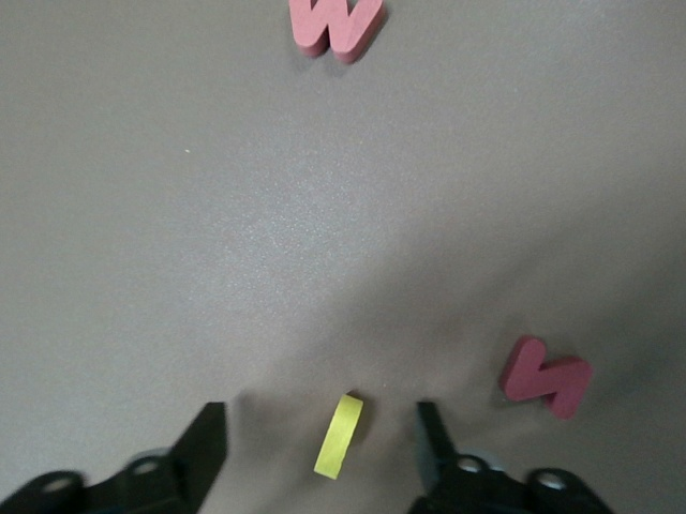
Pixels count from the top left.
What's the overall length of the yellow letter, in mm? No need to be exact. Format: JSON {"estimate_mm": 28}
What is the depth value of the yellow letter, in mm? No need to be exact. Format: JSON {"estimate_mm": 141}
